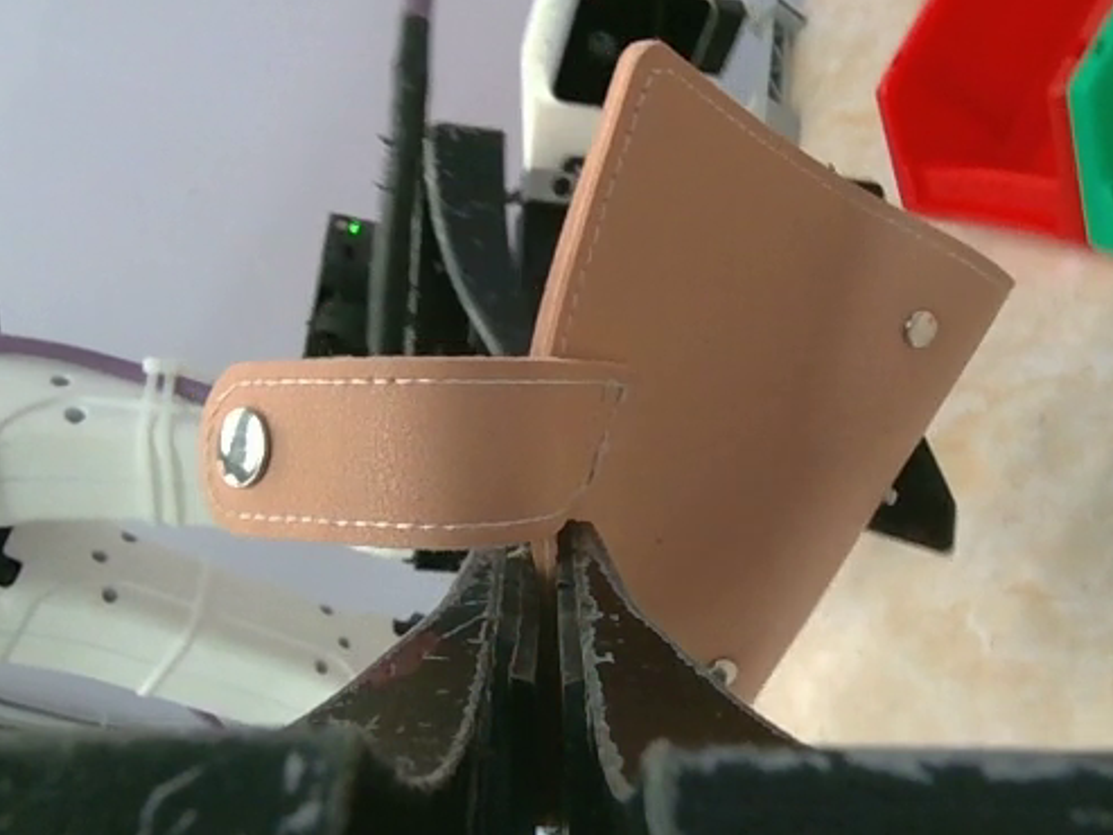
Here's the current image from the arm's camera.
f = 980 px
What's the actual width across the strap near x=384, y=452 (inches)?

Side to side, the width of the strap near x=384, y=452 is about 0.8 in.

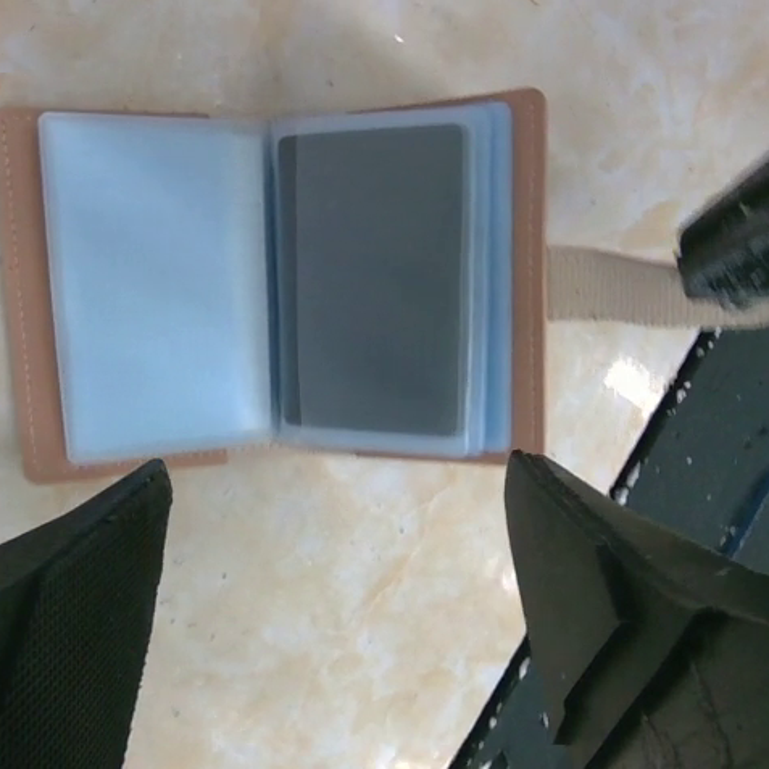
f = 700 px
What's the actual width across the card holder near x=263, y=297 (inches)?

Side to side, the width of the card holder near x=263, y=297 is about 3.8 in.

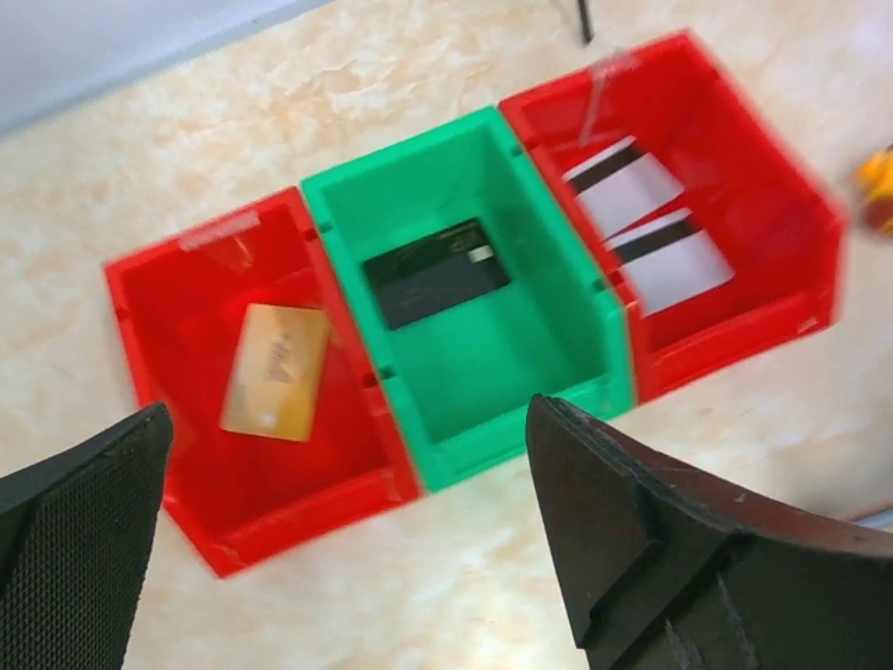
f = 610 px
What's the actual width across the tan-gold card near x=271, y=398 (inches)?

Side to side, the width of the tan-gold card near x=271, y=398 is about 2.2 in.

